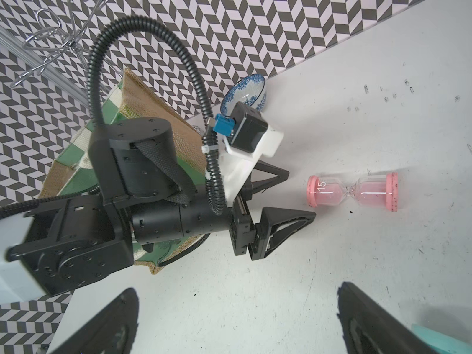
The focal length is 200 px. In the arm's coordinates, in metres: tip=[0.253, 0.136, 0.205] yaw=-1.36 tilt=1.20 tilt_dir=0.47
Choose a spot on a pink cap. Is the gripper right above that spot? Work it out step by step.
Pink cap: pixel (393, 176)
Going straight down, the gripper lands at: (321, 328)
Offset right in the image ≈ 0.123 m
Offset up in the image ≈ 0.131 m
Image right, in the arm's axes = (cos(yaw), sin(yaw)) = (cos(-1.36), sin(-1.36)) = (0.209, -0.978)
Image up, in the arm's axes = (-sin(yaw), cos(yaw)) = (0.978, 0.209)
Move = offset right * image right + offset up * image up = 0.123 * (0.209, -0.978) + 0.131 * (0.978, 0.209) = (0.154, -0.093) m
Goal = tip + move = (0.253, 0.136) + (0.154, -0.093) = (0.407, 0.043) m
Length of the move = sqrt(0.154^2 + (-0.093)^2) = 0.180 m
Lined up (within 0.02 m)? 0.180 >= 0.02, so no
